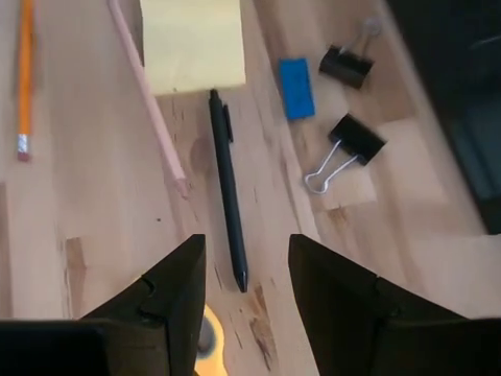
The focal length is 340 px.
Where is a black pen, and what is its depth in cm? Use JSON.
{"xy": [228, 204], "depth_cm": 22.9}
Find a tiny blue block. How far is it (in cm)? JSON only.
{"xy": [296, 88], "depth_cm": 24.1}
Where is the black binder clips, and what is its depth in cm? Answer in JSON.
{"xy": [352, 138], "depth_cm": 22.4}
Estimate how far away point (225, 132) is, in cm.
24.2
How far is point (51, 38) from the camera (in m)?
0.287
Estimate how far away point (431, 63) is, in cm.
23.4
